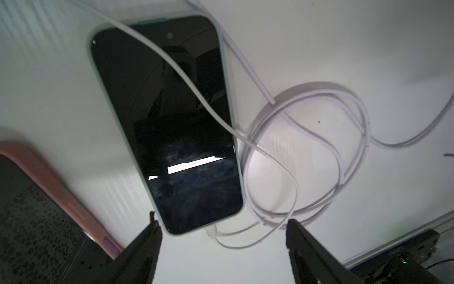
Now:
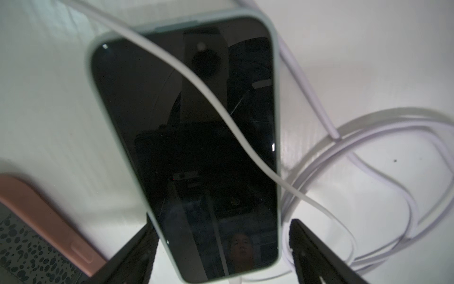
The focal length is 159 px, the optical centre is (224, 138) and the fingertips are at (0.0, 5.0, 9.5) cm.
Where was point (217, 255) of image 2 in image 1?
[194, 206]
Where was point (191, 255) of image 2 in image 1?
[173, 207]
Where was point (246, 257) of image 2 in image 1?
[217, 207]
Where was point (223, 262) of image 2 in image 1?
[199, 212]
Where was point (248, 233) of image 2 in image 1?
[217, 183]
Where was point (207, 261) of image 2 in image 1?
[186, 212]
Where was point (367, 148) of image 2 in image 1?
[296, 109]
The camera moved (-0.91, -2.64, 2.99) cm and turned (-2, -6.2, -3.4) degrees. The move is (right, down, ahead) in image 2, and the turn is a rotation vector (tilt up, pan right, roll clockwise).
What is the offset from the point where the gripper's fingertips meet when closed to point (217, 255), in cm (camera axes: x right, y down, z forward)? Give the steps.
Match in image 1: (194, 206)
Lens distortion: small
With the camera's turn undone = (194, 206) rotated by (2, 6.2, 3.4) degrees = (208, 197)
Disparity in y = 197 - 255 = -58 px
Pixels from centre = 197 - 138 = 59 px
Depth = (focal length * move down - pixels from centre * move ahead) / disparity = (159 * (-2.64) - 59 * 2.99) / (-58) = (-419.76 - 176.41) / (-58) = -596.17 / (-58) = 10.3 cm
Right of the camera ≈ -0.5 cm
Down from the camera ≈ 7.1 cm
From the fingertips = (right, down, depth) - fingertips = (-0.5, 7.1, 10.3) - (0.0, 5.0, 9.5) = (-0.5, 2.1, 0.8) cm
Between the fingers? no
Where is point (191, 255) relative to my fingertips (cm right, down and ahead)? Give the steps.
Match in image 1: (173, 207)
Lens distortion: small
With the camera's turn undone = (173, 207) rotated by (2, 6.2, 3.4) degrees = (188, 196)
Disparity in y = 196 - 255 = -59 px
Pixels from centre = 196 - 138 = 58 px
Depth = (focal length * move down - pixels from centre * move ahead) / disparity = (159 * (-2.64) - 58 * 2.99) / (-59) = (-419.76 - 173.42) / (-59) = -593.18 / (-59) = 10.1 cm
Right of the camera ≈ -2.1 cm
Down from the camera ≈ 7.0 cm
From the fingertips = (right, down, depth) - fingertips = (-2.1, 7.0, 10.1) - (0.0, 5.0, 9.5) = (-2.1, 2.0, 0.6) cm
Between the fingers? no
